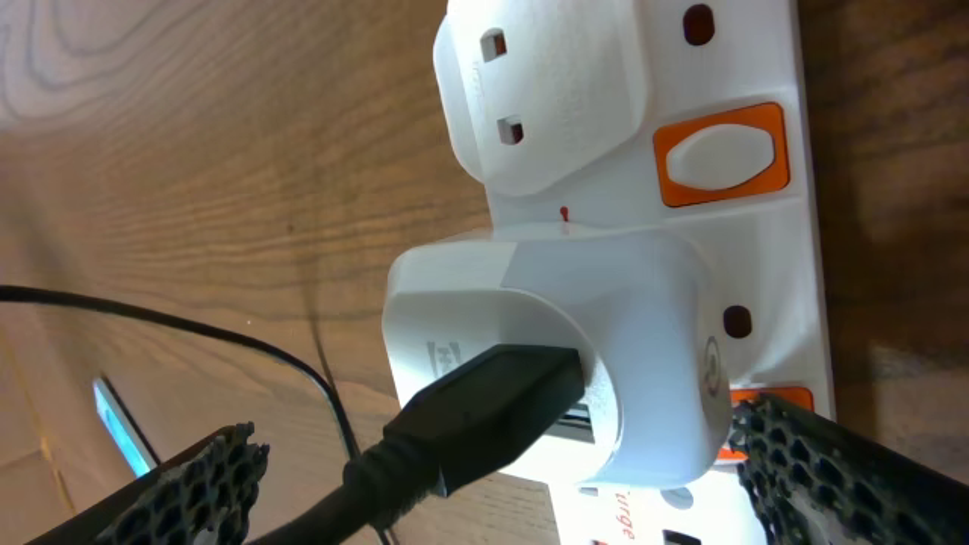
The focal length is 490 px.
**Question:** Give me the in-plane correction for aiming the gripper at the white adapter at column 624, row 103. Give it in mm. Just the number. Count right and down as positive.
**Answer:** [27, -61]

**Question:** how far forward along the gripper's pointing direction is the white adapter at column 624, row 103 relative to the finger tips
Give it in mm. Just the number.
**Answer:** 26

